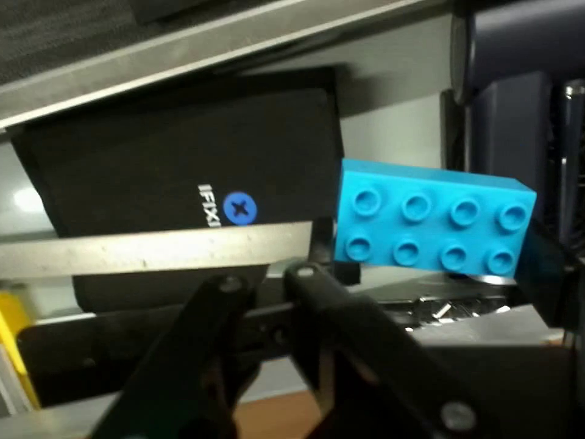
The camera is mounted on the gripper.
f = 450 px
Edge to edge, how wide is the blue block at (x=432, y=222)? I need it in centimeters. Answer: 3.5 centimeters
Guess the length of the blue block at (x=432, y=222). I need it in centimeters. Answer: 6.5 centimeters
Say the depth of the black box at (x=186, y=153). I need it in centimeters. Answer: 30.3 centimeters
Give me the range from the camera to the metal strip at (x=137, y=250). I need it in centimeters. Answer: 31.6 centimeters
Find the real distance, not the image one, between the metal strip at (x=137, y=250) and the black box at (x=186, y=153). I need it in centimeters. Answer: 7.8 centimeters
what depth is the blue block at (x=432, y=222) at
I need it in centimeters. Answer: 15.0 centimeters
